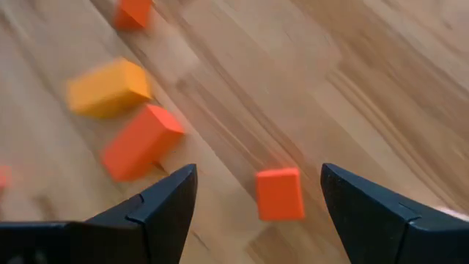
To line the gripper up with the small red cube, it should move 1.8 cm right and 4.3 cm down.
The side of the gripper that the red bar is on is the left.
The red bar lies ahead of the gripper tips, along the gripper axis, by 7.0 cm.
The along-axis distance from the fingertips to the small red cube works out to 4.4 cm.
